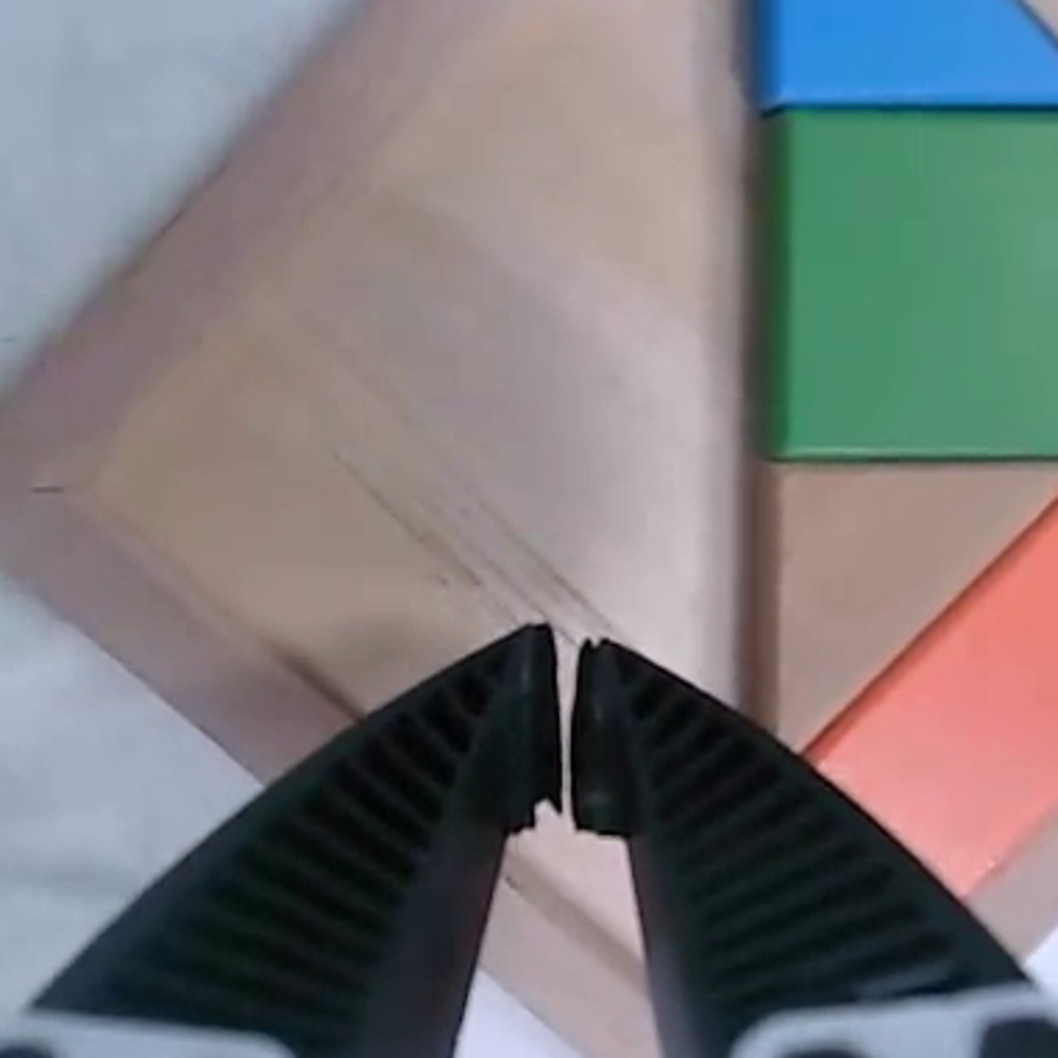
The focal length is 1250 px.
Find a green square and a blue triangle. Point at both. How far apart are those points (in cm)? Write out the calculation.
Green square: at (936, 263), depth ~ 12.8 cm
Blue triangle: at (881, 12), depth ~ 12.5 cm
Gap across the image ~ 2.5 cm
Depth gap = 12.8 - 12.5 = 0.3 cm
Distance = sqrt(gap across the image**2 + depth gap**2) = sqrt(2.5**2 + 0.3**2) = 2.5 cm
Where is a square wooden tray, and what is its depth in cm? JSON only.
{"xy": [399, 405], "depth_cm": 13.3}
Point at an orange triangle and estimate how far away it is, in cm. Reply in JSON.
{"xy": [961, 744], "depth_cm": 13.4}
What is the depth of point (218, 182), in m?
0.127
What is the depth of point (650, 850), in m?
0.098
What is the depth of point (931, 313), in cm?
12.8
